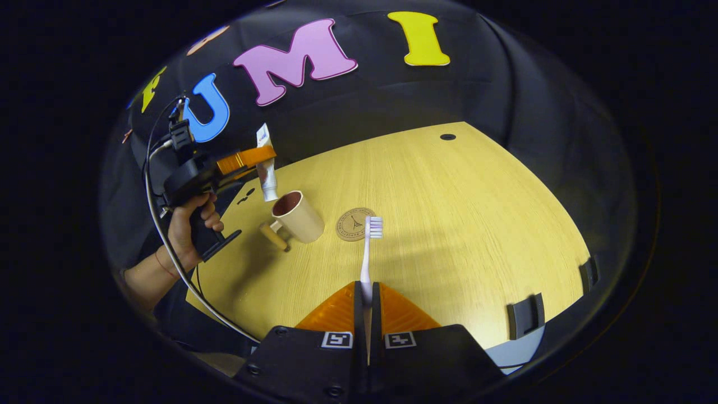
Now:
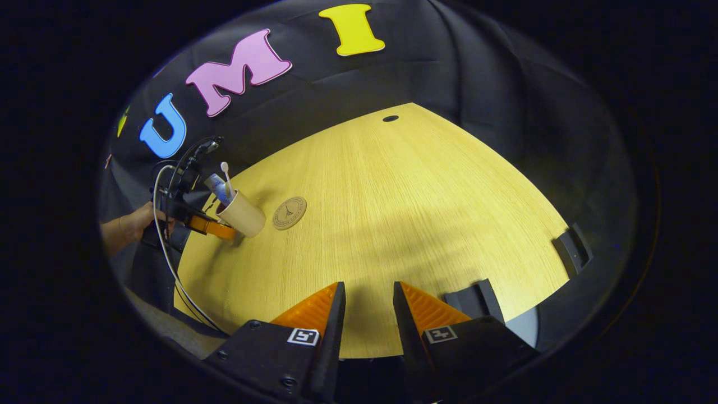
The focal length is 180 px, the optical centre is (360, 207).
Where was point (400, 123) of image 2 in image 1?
[458, 143]
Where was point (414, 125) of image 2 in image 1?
[473, 149]
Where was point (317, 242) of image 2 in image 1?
[396, 258]
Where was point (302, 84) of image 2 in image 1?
[365, 87]
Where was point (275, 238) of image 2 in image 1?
[340, 248]
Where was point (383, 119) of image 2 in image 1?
[441, 136]
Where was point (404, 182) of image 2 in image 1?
[476, 207]
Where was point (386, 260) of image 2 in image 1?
[466, 279]
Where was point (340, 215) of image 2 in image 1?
[419, 233]
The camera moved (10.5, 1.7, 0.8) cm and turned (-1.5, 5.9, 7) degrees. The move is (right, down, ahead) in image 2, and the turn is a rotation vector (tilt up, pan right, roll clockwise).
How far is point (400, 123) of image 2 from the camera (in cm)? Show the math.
Match in image 1: (458, 143)
Lens distortion: too large to triangulate
Estimated depth ≈ 45.9 cm
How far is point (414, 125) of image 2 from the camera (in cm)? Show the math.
Match in image 1: (473, 149)
Lens distortion: too large to triangulate
Estimated depth ≈ 41.9 cm
